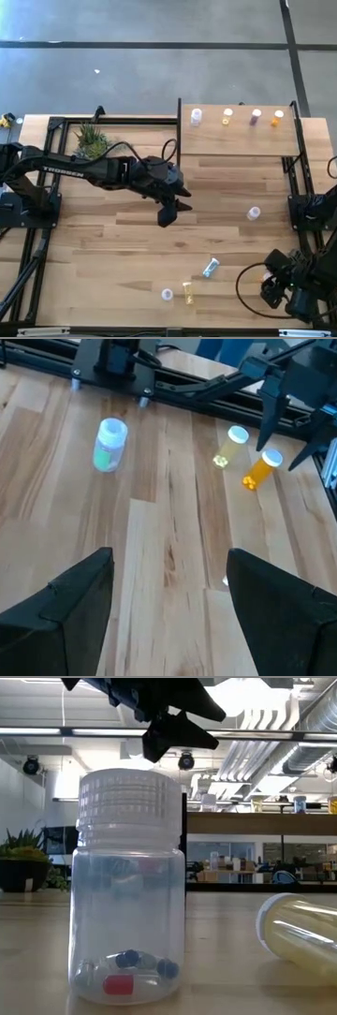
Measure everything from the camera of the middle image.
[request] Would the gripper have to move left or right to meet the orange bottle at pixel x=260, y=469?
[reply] right
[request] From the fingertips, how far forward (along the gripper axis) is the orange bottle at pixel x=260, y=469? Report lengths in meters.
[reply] 0.310 m
